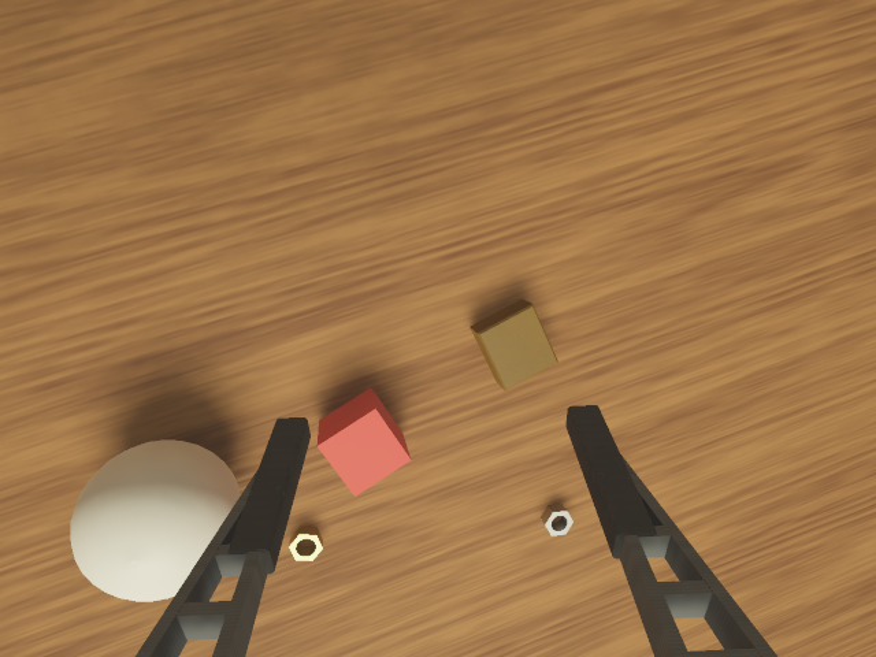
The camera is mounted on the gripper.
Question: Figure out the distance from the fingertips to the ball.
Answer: It's 11.1 cm.

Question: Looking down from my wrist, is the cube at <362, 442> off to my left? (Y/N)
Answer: Y.

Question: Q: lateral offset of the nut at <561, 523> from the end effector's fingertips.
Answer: That's 6.3 cm to the right.

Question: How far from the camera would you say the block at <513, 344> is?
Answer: Looks like 22.7 cm.

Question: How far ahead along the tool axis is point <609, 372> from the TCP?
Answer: Still 10.7 cm.

